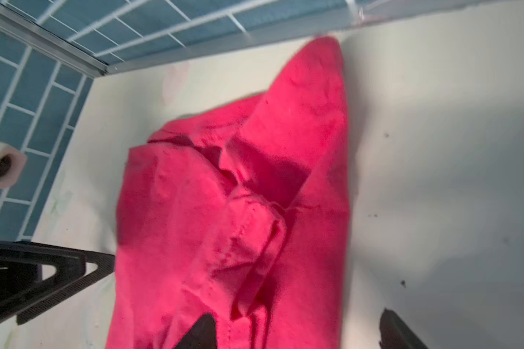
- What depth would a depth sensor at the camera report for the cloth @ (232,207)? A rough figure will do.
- 5 inches
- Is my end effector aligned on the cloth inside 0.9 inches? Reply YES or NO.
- NO
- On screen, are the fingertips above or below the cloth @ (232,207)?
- below
